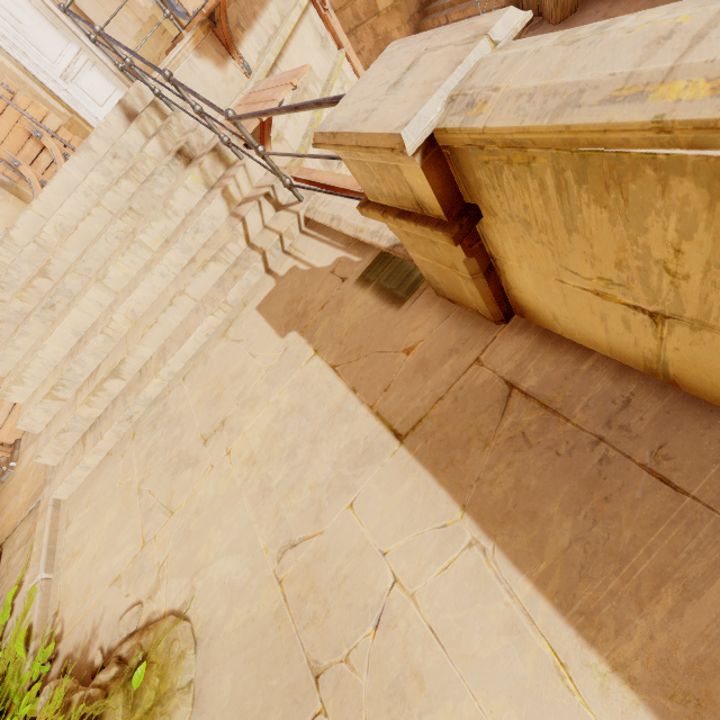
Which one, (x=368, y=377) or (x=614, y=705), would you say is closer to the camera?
(x=614, y=705)

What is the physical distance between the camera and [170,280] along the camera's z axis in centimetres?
424

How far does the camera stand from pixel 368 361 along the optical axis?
2.33m

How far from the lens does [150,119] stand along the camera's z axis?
4.91m

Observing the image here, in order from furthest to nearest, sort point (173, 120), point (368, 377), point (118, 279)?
point (173, 120) > point (118, 279) > point (368, 377)

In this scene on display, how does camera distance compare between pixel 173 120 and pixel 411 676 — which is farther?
pixel 173 120

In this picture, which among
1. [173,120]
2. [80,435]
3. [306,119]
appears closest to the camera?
[80,435]

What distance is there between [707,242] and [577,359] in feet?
2.87

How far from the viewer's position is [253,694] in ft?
5.59

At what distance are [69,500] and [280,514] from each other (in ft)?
10.3

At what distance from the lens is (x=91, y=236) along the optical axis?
479 cm

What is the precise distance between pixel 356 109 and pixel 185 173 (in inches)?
156

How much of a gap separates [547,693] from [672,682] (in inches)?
14.0

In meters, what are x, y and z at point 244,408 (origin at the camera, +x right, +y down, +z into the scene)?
(-0.91, 0.39, 2.84)

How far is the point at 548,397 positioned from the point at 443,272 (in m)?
0.78

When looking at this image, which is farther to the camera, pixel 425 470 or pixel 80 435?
pixel 80 435

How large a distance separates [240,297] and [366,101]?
277 cm

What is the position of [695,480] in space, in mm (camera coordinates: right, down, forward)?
(1133, 408, 1215)

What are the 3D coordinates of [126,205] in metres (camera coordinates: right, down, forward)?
(-2.98, -1.97, 4.59)

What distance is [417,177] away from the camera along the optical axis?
1.26 meters

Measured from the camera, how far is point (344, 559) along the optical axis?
1774mm

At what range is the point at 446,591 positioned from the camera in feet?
4.82

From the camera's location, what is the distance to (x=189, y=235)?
4.12m
